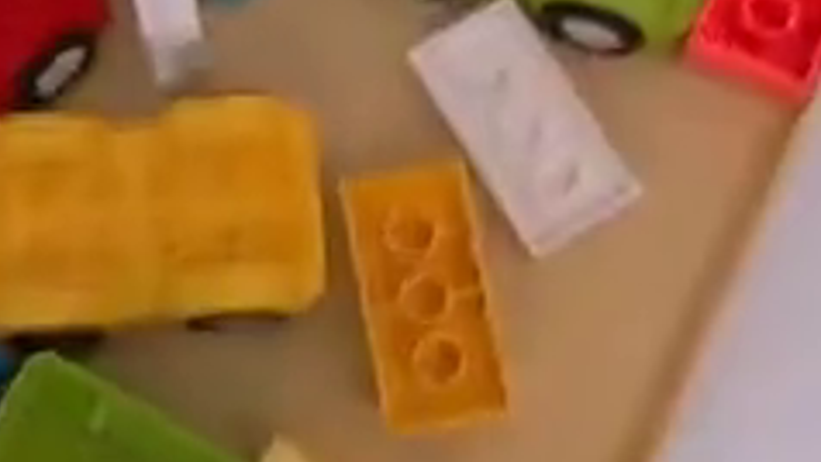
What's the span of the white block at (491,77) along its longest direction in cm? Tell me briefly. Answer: Approximately 6.3 cm.
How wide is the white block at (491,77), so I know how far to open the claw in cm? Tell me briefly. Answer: It measures about 3.1 cm.
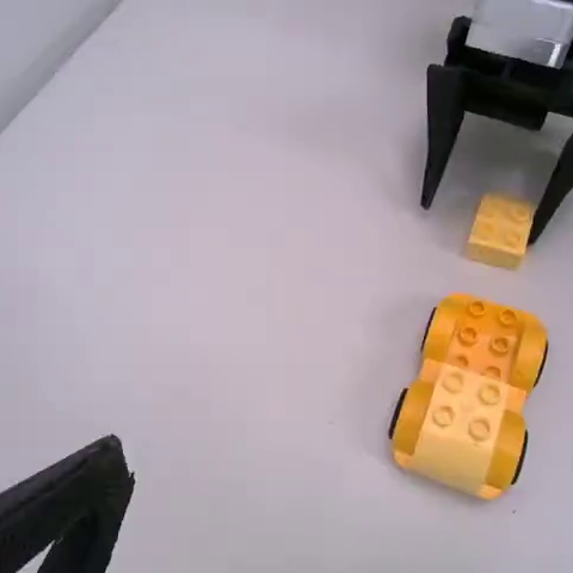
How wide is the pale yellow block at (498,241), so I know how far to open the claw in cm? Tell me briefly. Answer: It measures about 3.2 cm.
